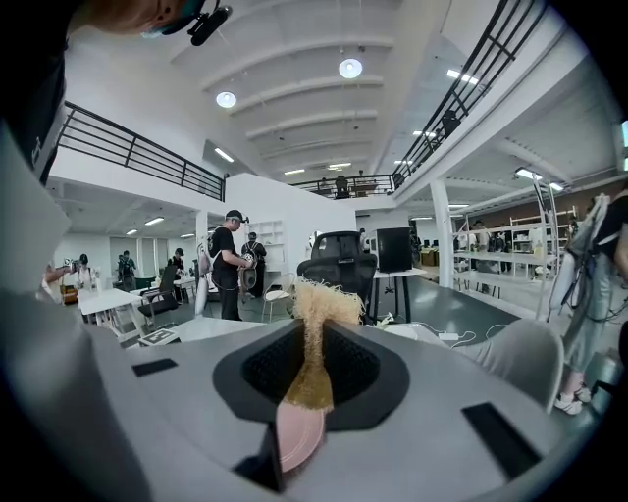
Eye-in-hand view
Measured point to point, the sponge @ (316, 320) and the surface at (229, 206) are four hundred sixty-nine centimetres apart.
By my estimate, the surface at (229, 206) is three hundred eighty-nine centimetres from the camera.
Checking the sponge @ (316, 320) against the surface at (311, 149), the one with less depth is the sponge @ (316, 320).
The real-world distance between the surface at (375, 213) and the surface at (322, 296) is approximately five hundred sixty-seven centimetres.
Going straight from the surface at (420, 190) to the surface at (347, 124) covers three hundred sixty-eight centimetres.
The range from the camera to the surface at (322, 296) is ten centimetres.
